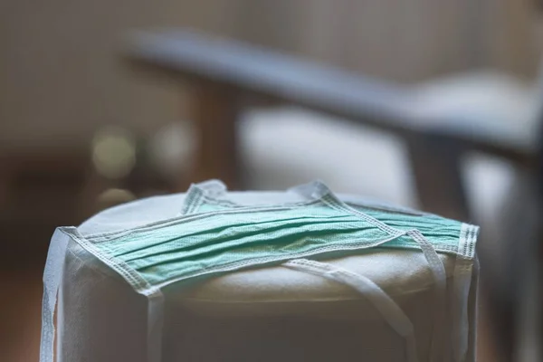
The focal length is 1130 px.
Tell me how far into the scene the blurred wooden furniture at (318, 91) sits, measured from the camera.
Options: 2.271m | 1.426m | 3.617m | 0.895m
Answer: 1.426m
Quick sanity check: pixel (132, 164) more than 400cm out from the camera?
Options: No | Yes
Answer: No
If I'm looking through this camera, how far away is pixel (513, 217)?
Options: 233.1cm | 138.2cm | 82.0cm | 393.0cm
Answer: 138.2cm
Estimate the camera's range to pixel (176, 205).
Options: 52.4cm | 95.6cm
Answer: 95.6cm
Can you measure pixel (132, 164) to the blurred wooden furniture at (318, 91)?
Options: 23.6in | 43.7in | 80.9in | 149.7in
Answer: 23.6in
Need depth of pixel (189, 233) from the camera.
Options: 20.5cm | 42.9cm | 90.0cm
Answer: 90.0cm
